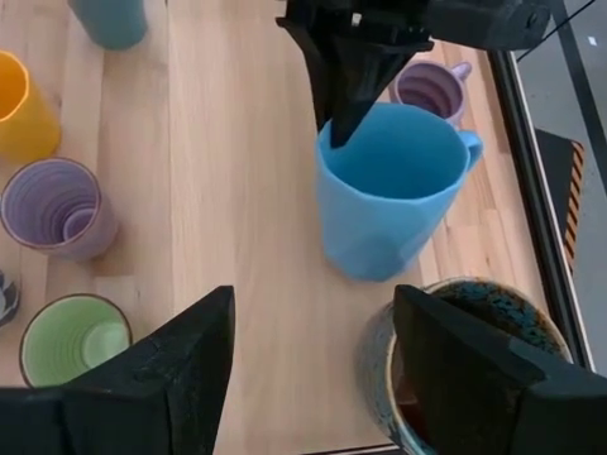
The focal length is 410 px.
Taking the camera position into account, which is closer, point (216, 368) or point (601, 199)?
point (216, 368)

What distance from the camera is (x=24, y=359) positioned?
304 mm

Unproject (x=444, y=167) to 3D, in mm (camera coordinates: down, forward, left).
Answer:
(-38, 265, -88)

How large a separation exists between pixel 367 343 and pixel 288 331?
2.88 inches

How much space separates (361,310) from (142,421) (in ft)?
0.908

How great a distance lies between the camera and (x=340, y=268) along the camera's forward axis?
31.3 centimetres

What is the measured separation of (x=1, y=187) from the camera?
44.1 centimetres

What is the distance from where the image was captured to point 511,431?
6.4 centimetres

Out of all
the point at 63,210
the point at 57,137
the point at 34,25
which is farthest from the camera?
the point at 34,25

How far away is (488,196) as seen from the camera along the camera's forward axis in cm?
53.6

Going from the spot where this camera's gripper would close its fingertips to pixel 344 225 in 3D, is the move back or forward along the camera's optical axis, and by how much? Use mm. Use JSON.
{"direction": "forward", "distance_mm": 147}

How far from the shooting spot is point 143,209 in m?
0.460

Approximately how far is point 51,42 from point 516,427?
61.7 cm

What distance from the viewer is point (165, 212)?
0.462 meters

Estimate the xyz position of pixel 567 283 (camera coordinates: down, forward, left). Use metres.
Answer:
(0.066, 0.498, -0.308)

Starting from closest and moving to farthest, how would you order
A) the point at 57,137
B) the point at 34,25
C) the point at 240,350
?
the point at 240,350
the point at 57,137
the point at 34,25

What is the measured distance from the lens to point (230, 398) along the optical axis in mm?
286

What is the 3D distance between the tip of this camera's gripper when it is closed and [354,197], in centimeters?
12.8

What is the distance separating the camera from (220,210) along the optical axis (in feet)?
1.057

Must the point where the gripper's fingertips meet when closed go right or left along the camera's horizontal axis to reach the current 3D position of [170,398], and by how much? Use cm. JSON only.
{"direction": "left", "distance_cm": 2.4}

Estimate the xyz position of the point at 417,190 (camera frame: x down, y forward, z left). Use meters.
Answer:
(-0.026, 0.293, -0.079)

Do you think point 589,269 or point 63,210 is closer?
point 63,210

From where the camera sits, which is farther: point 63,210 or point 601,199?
point 601,199

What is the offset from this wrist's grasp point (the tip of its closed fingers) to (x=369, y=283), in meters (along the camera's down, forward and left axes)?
(0.024, 0.213, -0.047)

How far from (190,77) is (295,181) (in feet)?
0.425

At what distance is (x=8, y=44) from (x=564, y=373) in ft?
2.094

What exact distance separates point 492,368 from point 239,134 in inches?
12.00
